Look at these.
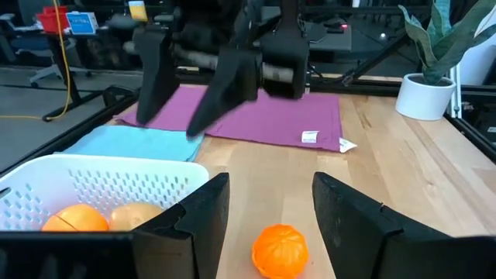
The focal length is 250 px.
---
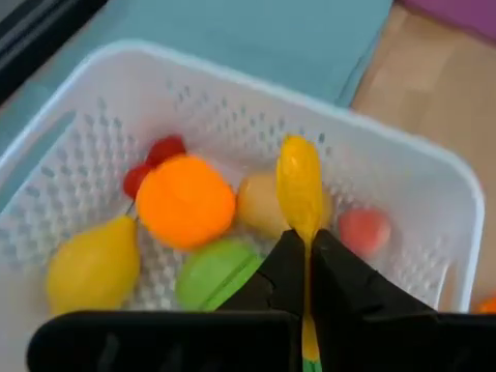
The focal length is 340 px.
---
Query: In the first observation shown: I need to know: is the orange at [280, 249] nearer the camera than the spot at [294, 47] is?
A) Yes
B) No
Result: B
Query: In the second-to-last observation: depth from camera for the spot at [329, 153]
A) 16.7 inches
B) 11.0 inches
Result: A
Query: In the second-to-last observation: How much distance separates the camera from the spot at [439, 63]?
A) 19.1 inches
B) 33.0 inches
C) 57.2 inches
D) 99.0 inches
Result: A
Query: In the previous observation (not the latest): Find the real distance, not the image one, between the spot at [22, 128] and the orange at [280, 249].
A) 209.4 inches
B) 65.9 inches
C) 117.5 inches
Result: C
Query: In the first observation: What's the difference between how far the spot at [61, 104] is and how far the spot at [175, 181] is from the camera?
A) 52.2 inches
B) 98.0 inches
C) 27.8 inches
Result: B
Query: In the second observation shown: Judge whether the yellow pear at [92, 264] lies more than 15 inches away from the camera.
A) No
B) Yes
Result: A
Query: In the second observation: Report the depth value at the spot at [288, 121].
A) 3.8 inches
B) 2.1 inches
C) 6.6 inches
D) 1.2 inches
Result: C
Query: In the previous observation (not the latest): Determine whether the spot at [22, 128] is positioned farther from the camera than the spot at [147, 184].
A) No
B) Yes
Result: B
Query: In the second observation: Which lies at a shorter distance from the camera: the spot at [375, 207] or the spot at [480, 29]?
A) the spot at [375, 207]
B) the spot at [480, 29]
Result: A
